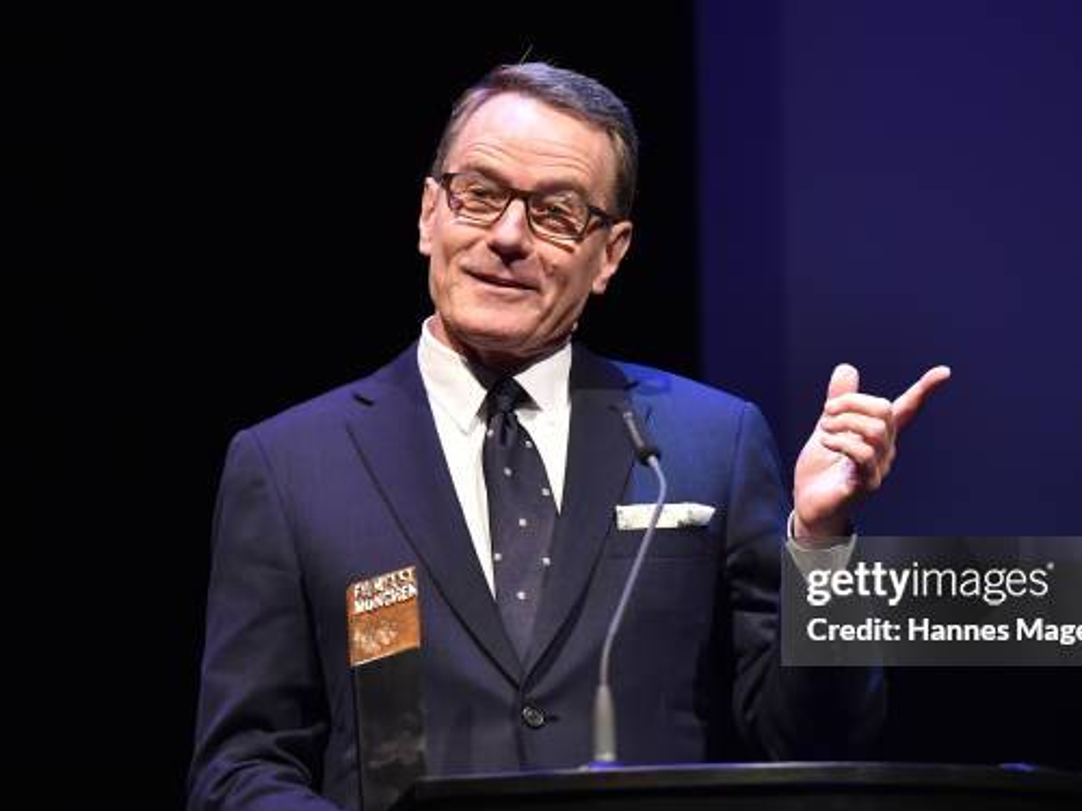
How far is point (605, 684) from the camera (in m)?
4.086
